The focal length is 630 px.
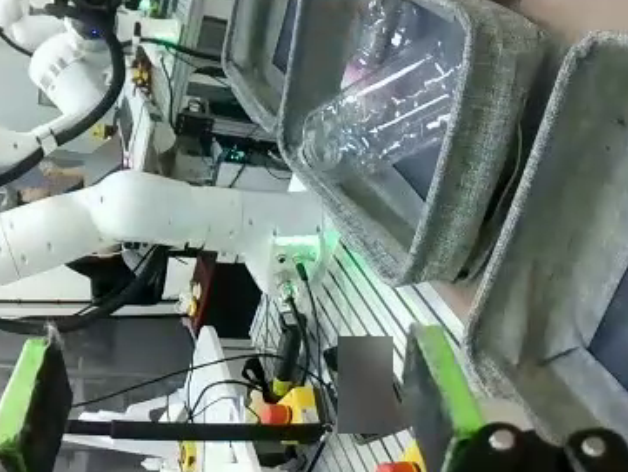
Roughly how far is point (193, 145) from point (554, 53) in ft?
7.556

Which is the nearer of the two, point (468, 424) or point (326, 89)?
point (468, 424)

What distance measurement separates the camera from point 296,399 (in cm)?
101.8

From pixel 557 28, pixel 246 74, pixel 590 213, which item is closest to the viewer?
pixel 590 213

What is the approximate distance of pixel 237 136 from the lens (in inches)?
100.71

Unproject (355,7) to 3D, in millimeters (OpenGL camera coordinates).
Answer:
(50, 243, -649)

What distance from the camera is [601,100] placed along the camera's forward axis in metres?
0.348

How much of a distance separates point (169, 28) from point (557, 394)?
206.7cm

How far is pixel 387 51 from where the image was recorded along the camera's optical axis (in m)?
0.636

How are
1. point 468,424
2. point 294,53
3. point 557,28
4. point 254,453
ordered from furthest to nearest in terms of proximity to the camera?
point 254,453, point 294,53, point 557,28, point 468,424

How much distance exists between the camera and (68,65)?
1048 millimetres

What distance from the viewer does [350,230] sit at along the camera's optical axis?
1.864 feet

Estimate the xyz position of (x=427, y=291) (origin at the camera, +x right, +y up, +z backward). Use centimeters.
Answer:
(14.5, -7.2, -79.7)

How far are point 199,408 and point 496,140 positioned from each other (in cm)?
104.8

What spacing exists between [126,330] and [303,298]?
3.254 metres

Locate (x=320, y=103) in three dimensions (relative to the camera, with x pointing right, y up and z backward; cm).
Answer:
(0.9, 14.6, -68.9)

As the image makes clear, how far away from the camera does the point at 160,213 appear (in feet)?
3.169

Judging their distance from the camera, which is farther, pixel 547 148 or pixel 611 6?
pixel 611 6

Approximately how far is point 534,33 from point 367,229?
22.7 centimetres

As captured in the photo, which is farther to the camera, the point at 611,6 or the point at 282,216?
the point at 282,216

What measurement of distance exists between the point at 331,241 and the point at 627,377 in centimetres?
69.2

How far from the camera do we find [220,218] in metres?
1.018

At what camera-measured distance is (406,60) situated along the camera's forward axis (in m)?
0.591
